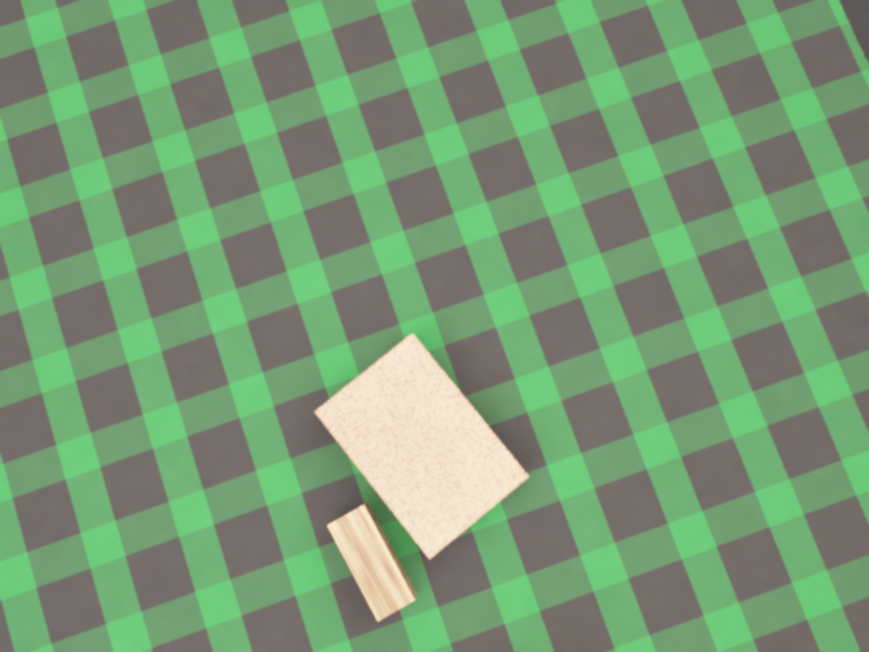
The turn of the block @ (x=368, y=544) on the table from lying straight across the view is 61 deg.
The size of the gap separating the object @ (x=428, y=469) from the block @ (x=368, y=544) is 0.8 cm.
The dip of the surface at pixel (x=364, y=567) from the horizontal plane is 0 deg.
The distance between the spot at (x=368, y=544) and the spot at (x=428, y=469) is 4.1 cm.
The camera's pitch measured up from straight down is 9 deg.
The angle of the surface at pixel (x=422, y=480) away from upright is 90 deg.
